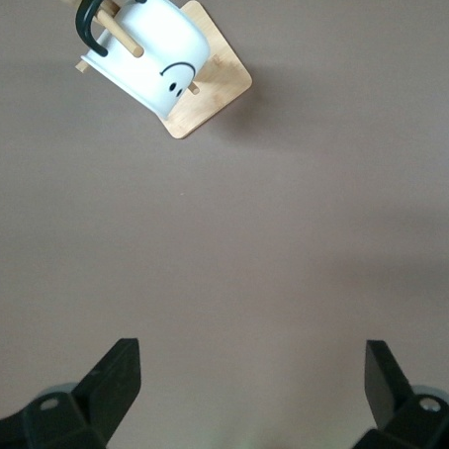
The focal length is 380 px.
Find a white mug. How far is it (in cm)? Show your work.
Position in the image: (158, 77)
Edge pixels: (109, 79), (167, 0)
Size in pixels = sqrt((167 - 109)^2 + (79 - 0)^2) = 98 px
True size ≈ 8.5 cm
Depth = focal length * true size / size in pixels = 380 * 8.5 / 98 = 33.0 cm
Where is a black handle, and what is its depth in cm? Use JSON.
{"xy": [92, 3], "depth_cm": 30.5}
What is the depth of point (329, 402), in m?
0.68
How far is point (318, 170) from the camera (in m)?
0.63
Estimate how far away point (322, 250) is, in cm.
64.4
